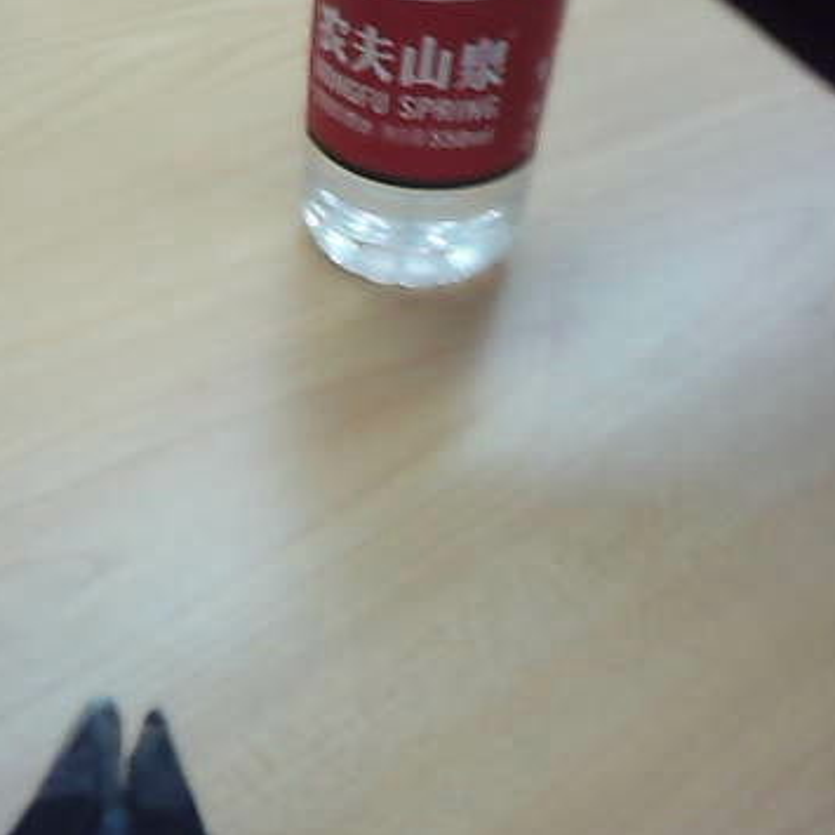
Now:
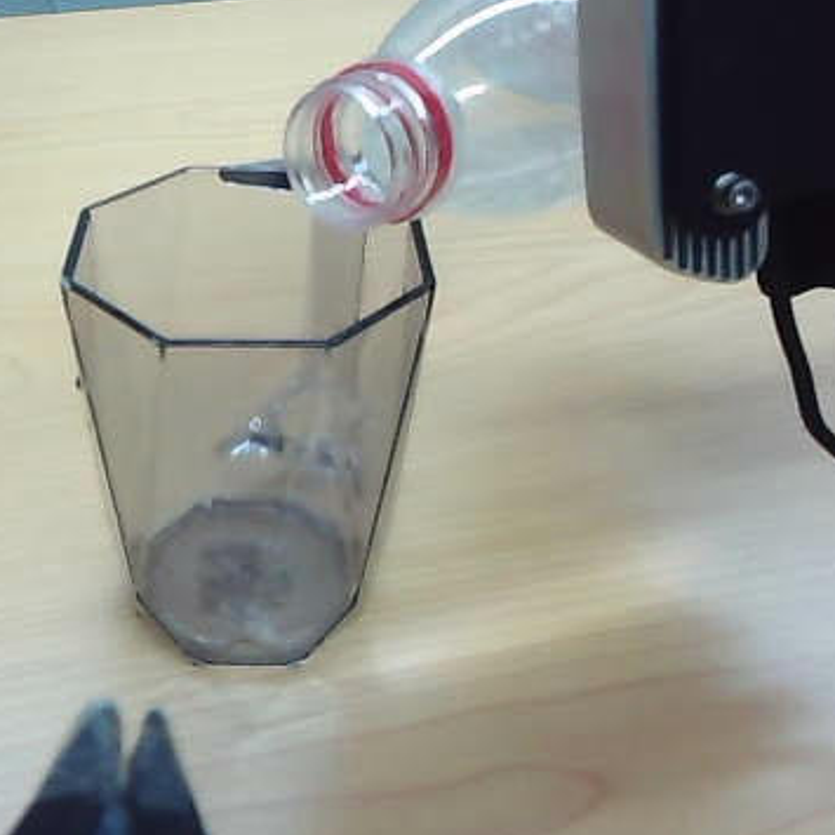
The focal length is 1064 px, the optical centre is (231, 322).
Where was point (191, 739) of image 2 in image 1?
out of view
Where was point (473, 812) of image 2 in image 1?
out of view
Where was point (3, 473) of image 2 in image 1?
out of view
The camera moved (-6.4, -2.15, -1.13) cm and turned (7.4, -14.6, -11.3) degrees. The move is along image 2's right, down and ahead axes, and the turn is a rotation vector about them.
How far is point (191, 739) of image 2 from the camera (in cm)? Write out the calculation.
Same point in image 1: out of view, so can't triangulate
Estimated depth ≈ 24.6 cm
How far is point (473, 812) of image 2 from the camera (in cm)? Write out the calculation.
Same point in image 1: out of view, so can't triangulate
Estimated depth ≈ 23.1 cm
